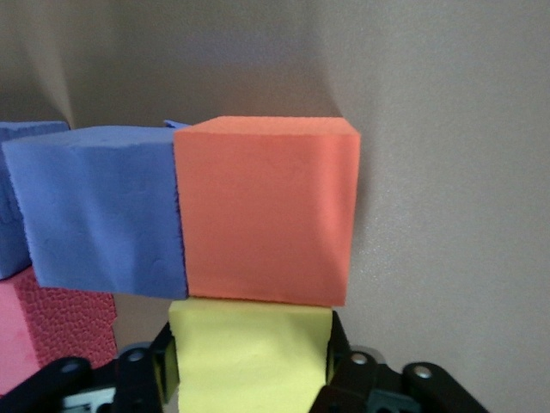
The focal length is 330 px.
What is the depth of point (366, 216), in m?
0.170
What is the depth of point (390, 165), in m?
0.160
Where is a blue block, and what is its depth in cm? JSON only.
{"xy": [96, 191], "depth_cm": 11.5}
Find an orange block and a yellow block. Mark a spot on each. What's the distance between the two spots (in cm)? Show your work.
Orange block: at (268, 184), depth: about 10.8 cm
Yellow block: at (251, 357), depth: about 12.9 cm
Gap across the image: about 6.6 cm
Depth gap = 12.9 - 10.8 = 2.1 cm
Total distance = sqrt(gap across the image^2 + depth gap^2) = sqrt(6.6^2 + 2.1^2) = 6.9 cm
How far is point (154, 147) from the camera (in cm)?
10.8
